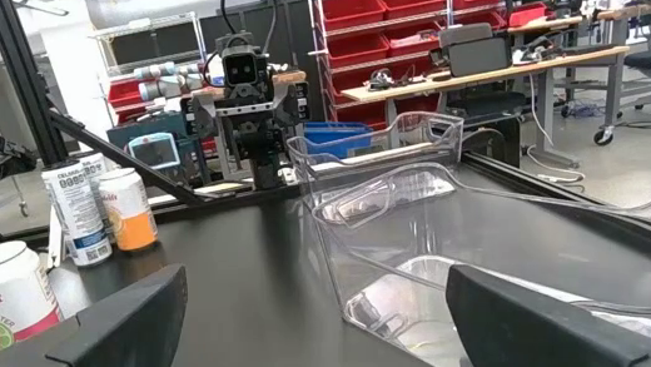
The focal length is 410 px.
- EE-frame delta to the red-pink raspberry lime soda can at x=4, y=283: Left 24 cm, then down 12 cm, then forward 20 cm.
